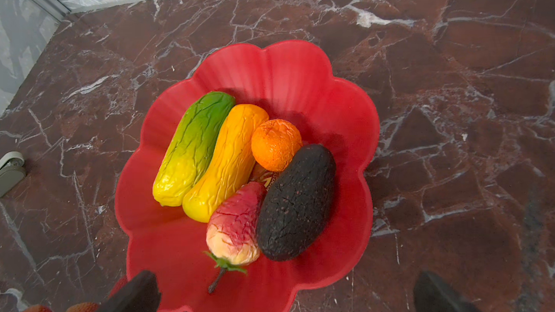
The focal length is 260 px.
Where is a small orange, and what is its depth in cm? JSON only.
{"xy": [275, 139], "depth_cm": 23.3}
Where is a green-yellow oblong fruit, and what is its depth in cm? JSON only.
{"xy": [188, 156], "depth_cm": 25.6}
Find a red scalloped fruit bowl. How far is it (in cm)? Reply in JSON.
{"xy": [281, 78], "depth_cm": 28.1}
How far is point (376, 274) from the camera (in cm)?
20.8
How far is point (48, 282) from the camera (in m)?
0.310
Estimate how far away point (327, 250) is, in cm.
19.6
